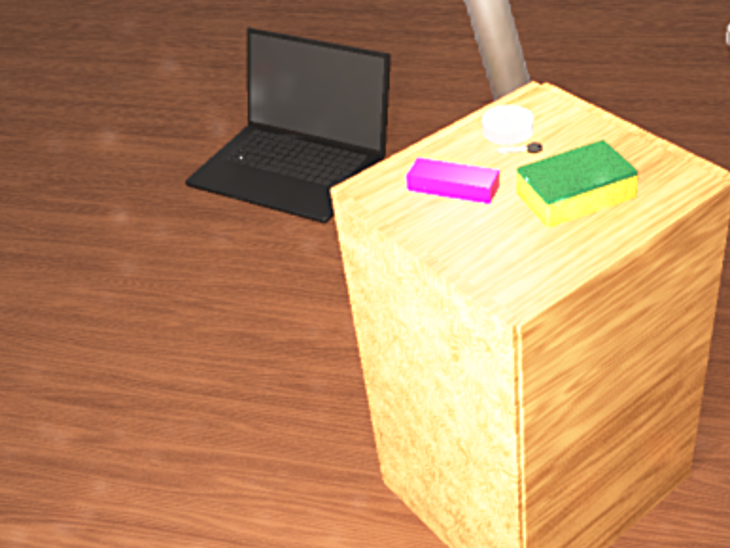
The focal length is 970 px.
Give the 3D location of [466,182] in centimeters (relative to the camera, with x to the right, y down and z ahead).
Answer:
(9.9, -9.0, 94.5)

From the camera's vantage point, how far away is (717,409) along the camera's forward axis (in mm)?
1313

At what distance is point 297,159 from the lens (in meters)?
1.87

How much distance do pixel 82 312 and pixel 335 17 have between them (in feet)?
3.47

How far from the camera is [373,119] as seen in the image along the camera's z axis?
6.012ft

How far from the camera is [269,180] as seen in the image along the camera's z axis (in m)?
1.83

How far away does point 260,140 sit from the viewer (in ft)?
6.36

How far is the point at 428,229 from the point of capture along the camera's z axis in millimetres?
929

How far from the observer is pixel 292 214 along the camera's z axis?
69.24 inches

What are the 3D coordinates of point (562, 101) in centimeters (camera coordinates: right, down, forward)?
(22.1, -19.4, 107.2)

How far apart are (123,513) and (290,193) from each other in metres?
0.69

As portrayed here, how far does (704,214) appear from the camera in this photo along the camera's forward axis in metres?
0.92

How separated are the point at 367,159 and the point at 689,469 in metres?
0.88

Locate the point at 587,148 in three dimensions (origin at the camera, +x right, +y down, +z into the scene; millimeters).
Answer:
(218, -124, 942)

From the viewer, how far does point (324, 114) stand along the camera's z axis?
188.6 cm
